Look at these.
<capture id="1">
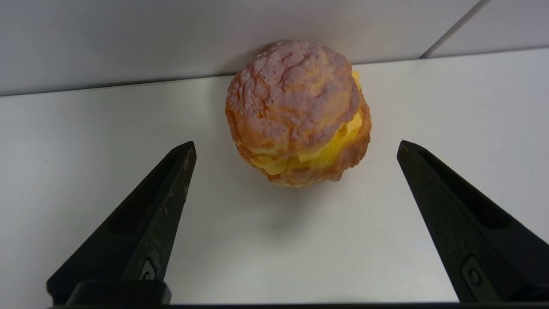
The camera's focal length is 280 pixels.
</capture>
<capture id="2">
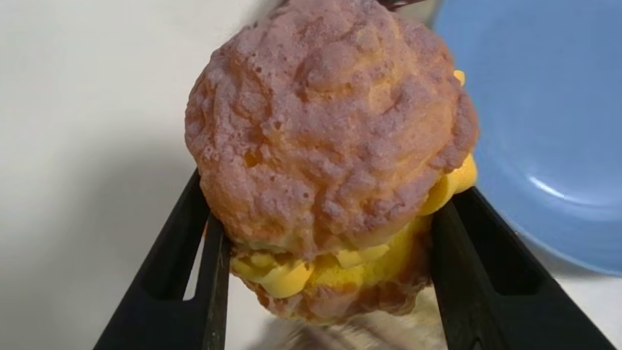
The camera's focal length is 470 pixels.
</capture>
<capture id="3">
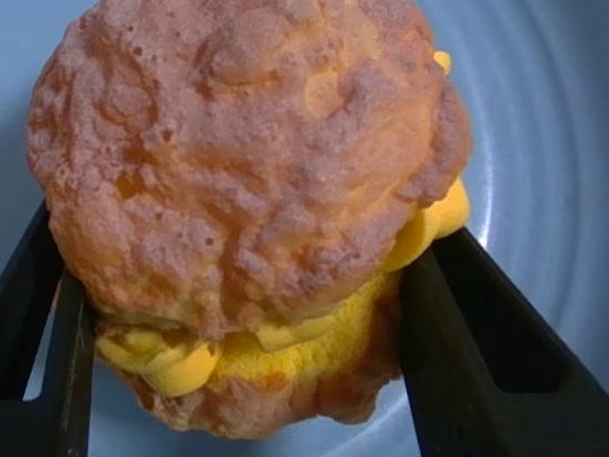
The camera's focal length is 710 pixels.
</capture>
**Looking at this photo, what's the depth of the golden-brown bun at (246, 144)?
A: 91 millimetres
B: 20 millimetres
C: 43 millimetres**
A

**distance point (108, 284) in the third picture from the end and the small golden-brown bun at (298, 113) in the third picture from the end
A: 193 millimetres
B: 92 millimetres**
B

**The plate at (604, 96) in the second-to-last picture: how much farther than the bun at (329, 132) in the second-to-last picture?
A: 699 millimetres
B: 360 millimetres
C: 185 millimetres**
C

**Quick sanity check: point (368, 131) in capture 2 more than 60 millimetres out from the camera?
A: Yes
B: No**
A

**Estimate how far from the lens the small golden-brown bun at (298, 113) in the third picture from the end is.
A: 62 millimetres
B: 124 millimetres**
B

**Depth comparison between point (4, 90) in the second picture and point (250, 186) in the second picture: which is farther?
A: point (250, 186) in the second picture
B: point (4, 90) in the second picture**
B

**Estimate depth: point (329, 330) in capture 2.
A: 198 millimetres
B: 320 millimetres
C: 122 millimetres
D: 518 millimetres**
A

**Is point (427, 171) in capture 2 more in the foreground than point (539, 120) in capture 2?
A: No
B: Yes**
B

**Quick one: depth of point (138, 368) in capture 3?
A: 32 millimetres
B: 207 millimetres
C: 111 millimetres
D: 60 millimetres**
C

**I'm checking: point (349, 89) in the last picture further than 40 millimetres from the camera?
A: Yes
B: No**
A

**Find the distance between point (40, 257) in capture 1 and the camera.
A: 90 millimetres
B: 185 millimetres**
B

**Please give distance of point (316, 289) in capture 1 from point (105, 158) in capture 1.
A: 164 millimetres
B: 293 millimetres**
A

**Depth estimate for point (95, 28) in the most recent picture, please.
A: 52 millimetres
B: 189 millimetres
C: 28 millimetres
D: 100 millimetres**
D

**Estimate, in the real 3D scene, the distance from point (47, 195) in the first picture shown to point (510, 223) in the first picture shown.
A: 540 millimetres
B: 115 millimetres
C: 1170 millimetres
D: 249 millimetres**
D

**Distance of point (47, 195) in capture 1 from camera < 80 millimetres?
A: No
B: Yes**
A

